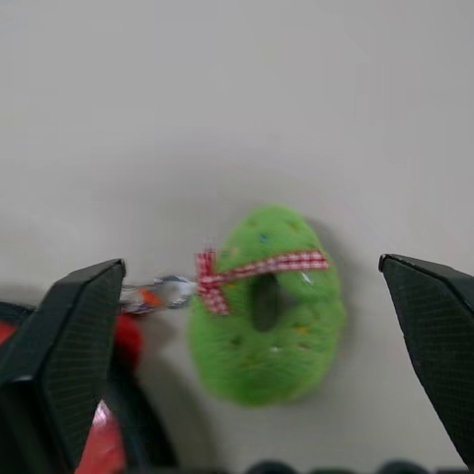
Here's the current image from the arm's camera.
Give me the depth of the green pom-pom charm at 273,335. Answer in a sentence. Along the camera's viewing axis, the green pom-pom charm at 273,335 is 14.0 cm out.
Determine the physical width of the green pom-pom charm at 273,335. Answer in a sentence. For the green pom-pom charm at 273,335, the width is 5.9 cm.
